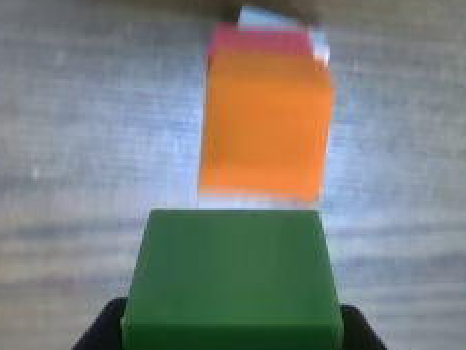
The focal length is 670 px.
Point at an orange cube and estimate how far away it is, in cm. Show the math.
Location: (265, 127)
Opposite edges: (260, 193), (273, 53)
Size in the image = √((273 − 260)² + (193 − 53)²) = 141 px
Physical size ≈ 3.2 cm
Depth = focal length × physical size ÷ size in the image = 670 × 3.2 ÷ 141 = 15.2 cm
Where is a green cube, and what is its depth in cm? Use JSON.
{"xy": [233, 322], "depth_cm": 8.1}
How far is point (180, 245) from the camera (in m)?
0.096
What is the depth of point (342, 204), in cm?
22.7
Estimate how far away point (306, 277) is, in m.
0.089
